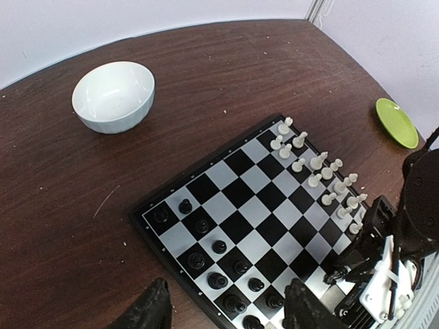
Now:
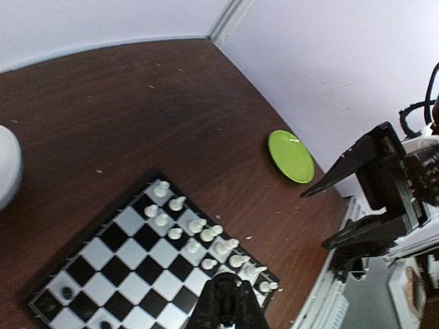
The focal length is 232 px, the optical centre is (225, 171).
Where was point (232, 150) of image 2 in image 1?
[343, 109]
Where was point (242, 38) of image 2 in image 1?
[338, 19]
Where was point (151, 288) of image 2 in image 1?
[272, 214]
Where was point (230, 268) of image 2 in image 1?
[347, 208]
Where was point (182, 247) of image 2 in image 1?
[303, 180]
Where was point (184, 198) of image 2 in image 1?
[306, 134]
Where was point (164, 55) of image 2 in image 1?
[271, 30]
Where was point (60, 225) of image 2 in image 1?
[185, 150]
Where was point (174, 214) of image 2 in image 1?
[296, 151]
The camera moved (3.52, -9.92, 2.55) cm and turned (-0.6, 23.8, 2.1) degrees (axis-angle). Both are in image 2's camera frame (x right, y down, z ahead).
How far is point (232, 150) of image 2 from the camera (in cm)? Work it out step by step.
Match in image 1: (343, 109)
Lens distortion: too large to triangulate
Depth by eye ≈ 47.6 cm
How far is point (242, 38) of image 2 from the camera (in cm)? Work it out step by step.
Match in image 1: (338, 19)
Lens distortion: too large to triangulate
Depth by eye ≈ 68.9 cm
